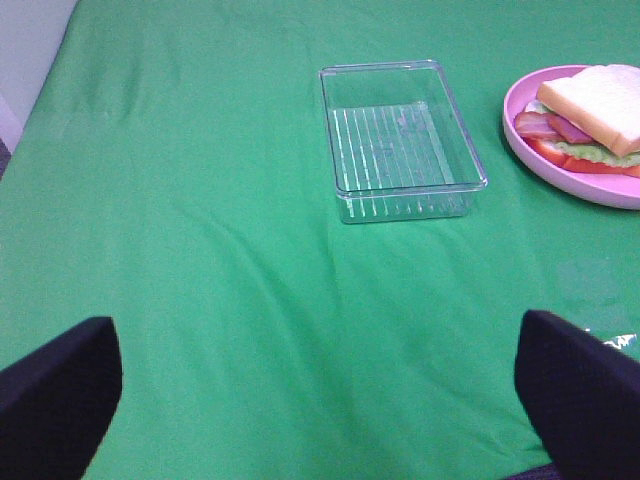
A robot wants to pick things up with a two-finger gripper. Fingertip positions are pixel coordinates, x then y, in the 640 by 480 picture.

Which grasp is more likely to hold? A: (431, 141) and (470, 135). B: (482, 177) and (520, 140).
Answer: A

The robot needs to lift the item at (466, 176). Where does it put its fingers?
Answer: [[427, 145], [468, 113]]

